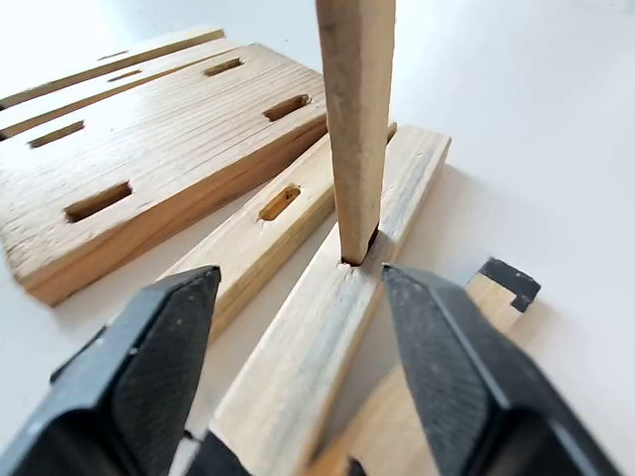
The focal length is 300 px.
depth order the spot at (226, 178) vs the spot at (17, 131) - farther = the spot at (17, 131)
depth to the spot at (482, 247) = 17 cm
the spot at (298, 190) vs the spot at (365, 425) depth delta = 7 cm
